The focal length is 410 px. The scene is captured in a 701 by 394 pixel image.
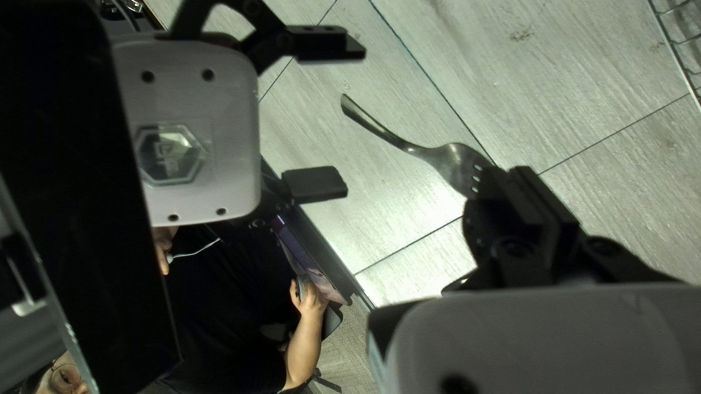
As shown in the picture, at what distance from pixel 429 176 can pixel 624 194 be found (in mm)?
208

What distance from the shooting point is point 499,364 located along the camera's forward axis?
71 millimetres

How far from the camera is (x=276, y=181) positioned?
28.1 centimetres

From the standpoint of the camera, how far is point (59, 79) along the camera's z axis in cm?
10.9

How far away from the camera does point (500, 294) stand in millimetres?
85

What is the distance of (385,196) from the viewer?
589 millimetres

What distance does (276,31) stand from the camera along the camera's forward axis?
0.696 feet

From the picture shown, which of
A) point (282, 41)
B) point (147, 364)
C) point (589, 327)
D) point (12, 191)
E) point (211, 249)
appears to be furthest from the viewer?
point (211, 249)

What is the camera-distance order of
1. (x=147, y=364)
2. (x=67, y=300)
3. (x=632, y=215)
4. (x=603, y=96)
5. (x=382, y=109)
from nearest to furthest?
(x=67, y=300), (x=147, y=364), (x=603, y=96), (x=632, y=215), (x=382, y=109)

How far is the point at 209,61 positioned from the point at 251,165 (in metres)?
0.061

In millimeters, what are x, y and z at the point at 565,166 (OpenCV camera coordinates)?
(227, -33, 447)

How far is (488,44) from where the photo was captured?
43.8cm

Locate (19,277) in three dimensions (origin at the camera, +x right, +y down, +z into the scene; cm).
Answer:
(-10.9, 2.7, 13.5)

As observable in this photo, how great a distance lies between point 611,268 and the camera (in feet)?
0.368

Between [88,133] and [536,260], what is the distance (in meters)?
0.132

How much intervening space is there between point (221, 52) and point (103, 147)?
93mm

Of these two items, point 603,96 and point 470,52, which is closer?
point 603,96

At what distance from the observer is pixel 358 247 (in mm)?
657

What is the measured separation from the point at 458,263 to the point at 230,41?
442 mm

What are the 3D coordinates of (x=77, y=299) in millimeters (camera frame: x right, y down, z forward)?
(-93, 35, 140)

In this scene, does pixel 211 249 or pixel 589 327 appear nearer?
pixel 589 327

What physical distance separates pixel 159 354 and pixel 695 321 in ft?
0.569
